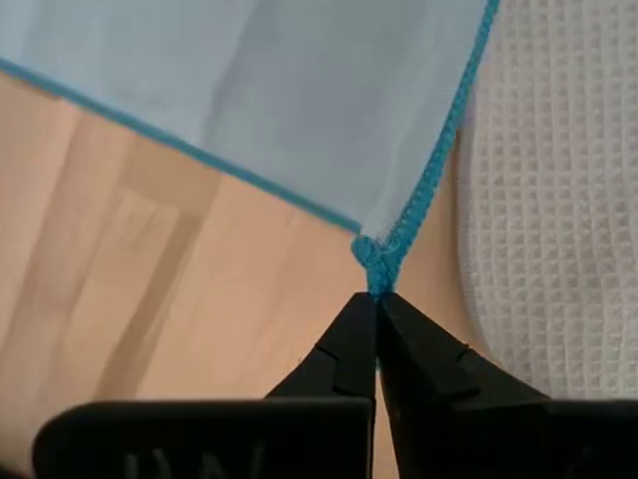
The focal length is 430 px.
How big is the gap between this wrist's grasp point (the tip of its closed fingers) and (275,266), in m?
0.105

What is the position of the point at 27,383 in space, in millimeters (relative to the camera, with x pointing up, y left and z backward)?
(-75, 152, -226)

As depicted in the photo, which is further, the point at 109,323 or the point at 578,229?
the point at 109,323

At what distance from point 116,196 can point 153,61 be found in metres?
0.068

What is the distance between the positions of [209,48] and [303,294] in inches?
4.95

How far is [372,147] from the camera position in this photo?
0.661ft

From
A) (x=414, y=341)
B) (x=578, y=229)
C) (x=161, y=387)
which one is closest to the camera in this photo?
(x=414, y=341)

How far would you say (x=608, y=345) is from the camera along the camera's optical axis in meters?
0.186

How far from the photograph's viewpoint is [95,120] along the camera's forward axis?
0.214m

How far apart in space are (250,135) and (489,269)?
12.8 cm

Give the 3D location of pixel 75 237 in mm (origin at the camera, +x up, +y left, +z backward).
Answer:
(1, 122, -218)

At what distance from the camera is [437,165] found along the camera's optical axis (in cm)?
19.8

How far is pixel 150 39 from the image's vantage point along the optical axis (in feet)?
0.688

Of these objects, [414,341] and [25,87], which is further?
[25,87]

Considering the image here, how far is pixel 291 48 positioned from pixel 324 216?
80 mm

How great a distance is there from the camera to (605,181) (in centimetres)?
18.7

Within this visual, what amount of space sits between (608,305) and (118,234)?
0.232 metres

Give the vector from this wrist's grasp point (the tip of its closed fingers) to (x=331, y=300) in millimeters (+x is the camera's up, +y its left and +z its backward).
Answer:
(-9, 7, -97)

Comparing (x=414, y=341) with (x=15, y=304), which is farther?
(x=15, y=304)

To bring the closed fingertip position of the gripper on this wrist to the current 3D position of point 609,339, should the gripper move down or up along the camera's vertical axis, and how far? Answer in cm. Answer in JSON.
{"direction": "down", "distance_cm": 2.5}

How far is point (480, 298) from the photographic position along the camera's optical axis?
0.634 feet

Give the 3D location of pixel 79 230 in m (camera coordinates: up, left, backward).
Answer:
(0.004, 0.120, -0.218)

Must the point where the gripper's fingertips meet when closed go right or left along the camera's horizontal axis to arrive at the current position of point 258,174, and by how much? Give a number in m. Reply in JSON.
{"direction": "left", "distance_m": 0.042}

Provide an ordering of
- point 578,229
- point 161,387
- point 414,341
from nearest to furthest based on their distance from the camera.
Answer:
point 414,341 → point 578,229 → point 161,387

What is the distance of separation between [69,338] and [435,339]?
20.9 centimetres

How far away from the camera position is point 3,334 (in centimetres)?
22.6

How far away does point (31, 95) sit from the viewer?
21.7 cm
